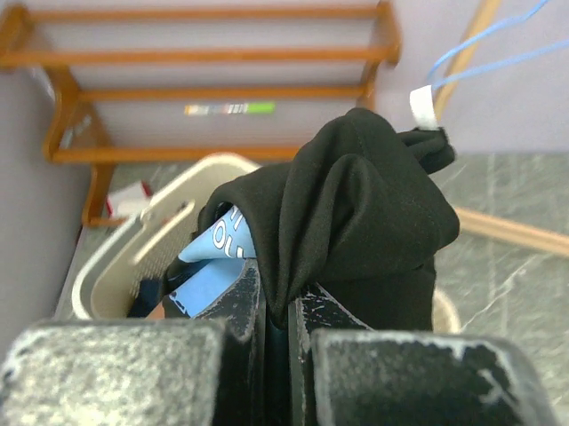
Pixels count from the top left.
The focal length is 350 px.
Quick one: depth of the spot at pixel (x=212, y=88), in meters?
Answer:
About 0.571 meters from the camera.
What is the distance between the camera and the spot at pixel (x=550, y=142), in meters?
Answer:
0.681 meters or so.
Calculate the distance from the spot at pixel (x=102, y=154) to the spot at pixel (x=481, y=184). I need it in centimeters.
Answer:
67.4 centimeters
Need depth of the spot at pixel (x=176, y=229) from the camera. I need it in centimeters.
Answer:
The depth is 49.5 centimeters.
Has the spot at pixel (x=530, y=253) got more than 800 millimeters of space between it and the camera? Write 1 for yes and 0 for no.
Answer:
0
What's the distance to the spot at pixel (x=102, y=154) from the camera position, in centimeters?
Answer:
Somewhere near 52.0 centimeters.
